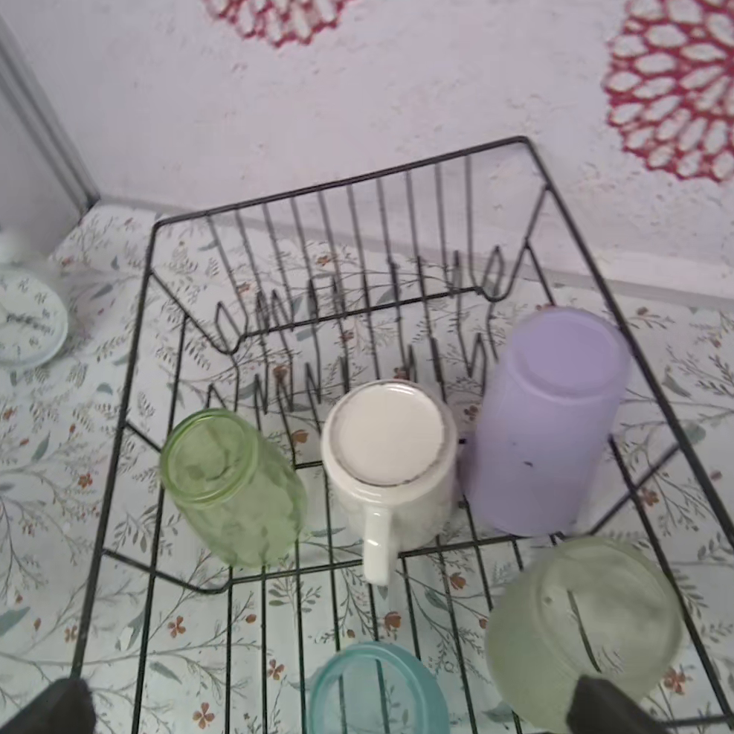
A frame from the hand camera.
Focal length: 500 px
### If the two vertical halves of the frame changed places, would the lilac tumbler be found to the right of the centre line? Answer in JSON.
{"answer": "no"}

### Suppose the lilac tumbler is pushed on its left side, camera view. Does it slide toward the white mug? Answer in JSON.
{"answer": "no"}

